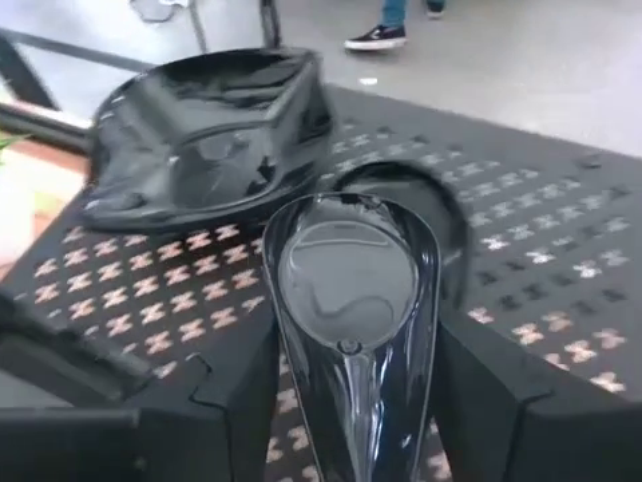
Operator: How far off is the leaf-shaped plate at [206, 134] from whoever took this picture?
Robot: Measured from the camera, the leaf-shaped plate at [206, 134] is 17 cm away.
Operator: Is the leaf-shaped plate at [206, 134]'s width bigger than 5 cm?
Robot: yes
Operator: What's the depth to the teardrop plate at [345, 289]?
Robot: Relative to the camera, the teardrop plate at [345, 289] sits at a depth of 10 cm.
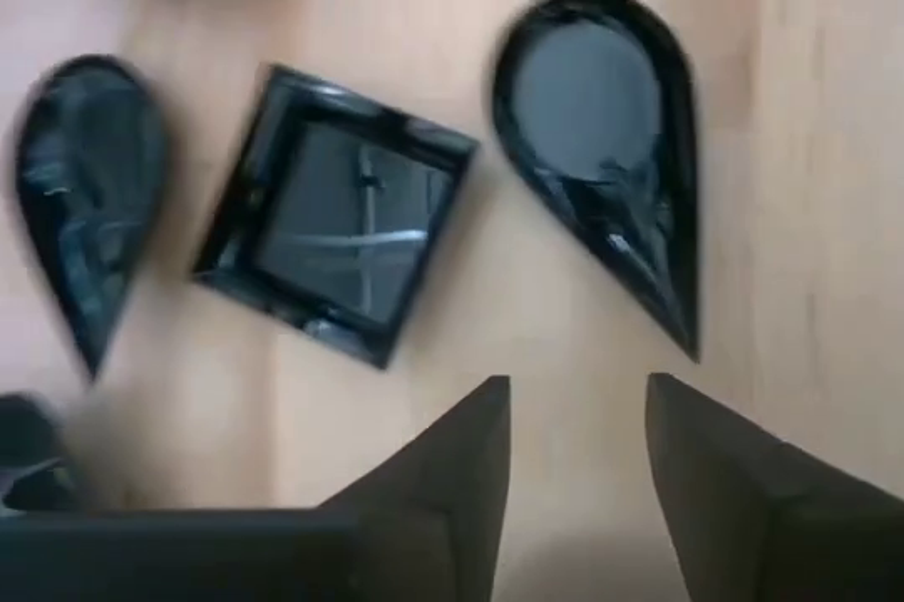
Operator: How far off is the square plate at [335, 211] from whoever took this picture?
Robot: Measured from the camera, the square plate at [335, 211] is 15 cm away.
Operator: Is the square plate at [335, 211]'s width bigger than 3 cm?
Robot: yes
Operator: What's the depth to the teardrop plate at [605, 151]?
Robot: Relative to the camera, the teardrop plate at [605, 151] sits at a depth of 13 cm.
